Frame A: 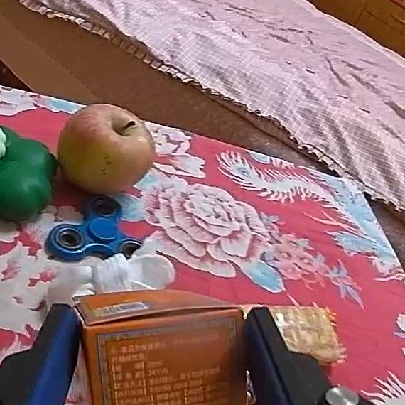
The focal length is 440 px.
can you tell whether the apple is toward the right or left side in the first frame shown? left
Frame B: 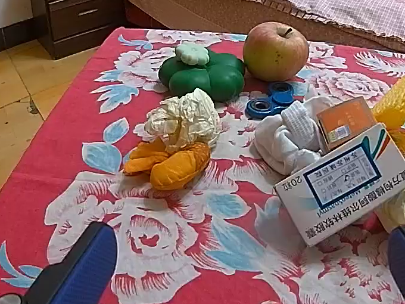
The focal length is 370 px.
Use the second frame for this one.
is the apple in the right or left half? right
